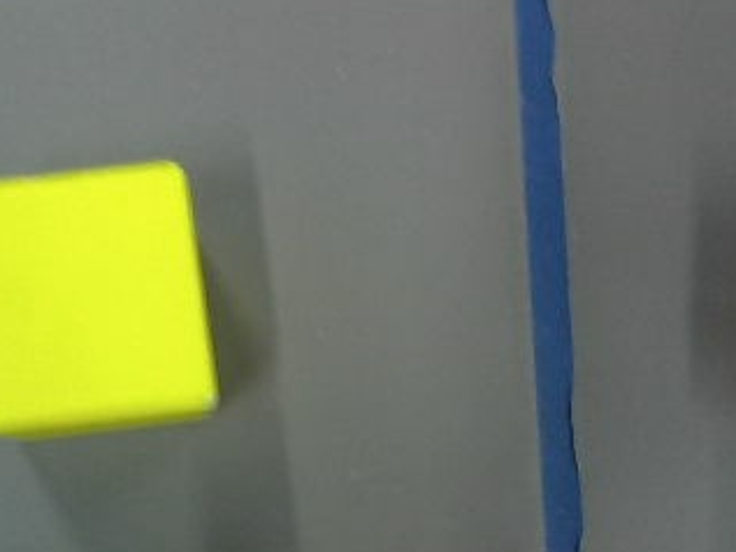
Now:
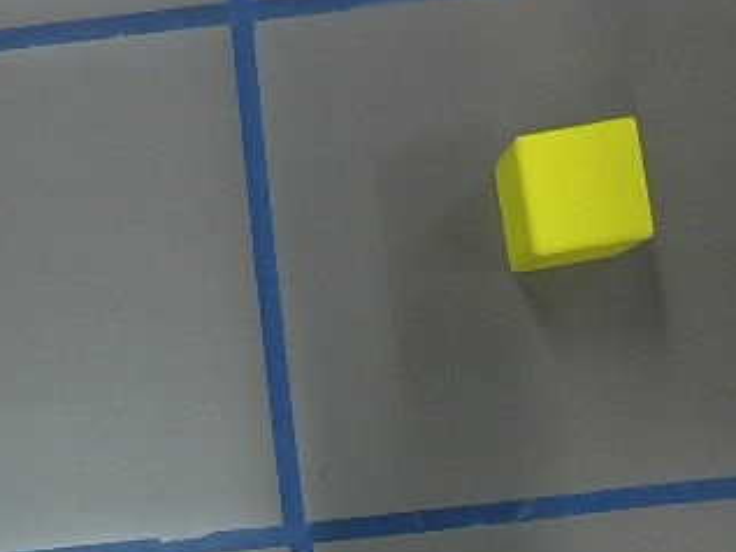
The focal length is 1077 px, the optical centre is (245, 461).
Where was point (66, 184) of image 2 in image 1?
out of view
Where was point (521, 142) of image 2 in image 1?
out of view
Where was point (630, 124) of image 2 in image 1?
[171, 179]
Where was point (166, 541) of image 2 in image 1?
out of view
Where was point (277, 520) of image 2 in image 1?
out of view
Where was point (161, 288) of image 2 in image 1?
out of view
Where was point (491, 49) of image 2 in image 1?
out of view
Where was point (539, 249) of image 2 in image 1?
out of view
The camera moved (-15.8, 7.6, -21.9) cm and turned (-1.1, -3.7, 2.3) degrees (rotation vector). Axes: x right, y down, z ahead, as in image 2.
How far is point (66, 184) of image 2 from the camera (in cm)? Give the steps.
Same point in image 1: out of view, so can't triangulate
Estimated depth ≈ 48.7 cm
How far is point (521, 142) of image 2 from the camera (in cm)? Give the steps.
Same point in image 1: out of view, so can't triangulate
Estimated depth ≈ 43.3 cm
